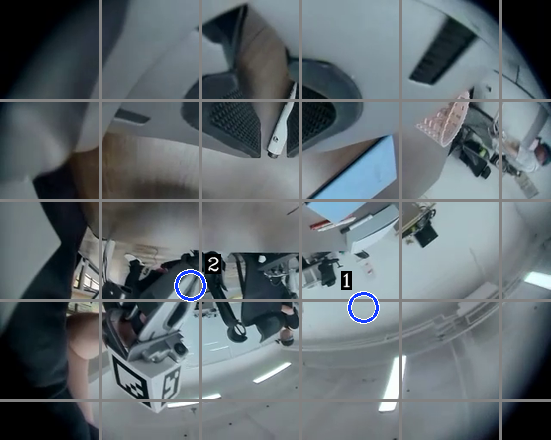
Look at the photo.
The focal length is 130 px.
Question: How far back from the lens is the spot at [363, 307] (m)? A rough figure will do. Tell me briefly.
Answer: 2.6 metres or so.

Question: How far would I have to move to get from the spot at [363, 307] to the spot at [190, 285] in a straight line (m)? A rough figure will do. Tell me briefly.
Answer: It's about 4.1 metres.

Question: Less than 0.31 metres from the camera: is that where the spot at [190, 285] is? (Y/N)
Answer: Y

